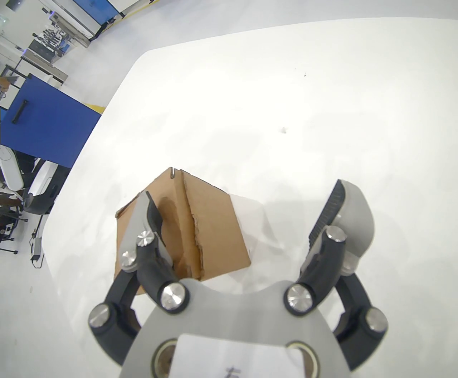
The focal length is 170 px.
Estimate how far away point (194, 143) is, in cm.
25.9
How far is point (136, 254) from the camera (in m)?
0.076
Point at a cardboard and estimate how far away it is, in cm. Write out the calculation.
Position in the image: (202, 239)
Opposite edges: (179, 170), (216, 276)
Size in the image = √((216 − 179)² + (276 − 170)²) = 112 px
Real size ≈ 8.0 cm
Distance from the camera = focal length × real size / size in the image = 170 × 8.0 / 112 = 12.1 cm
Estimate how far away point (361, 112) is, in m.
0.169
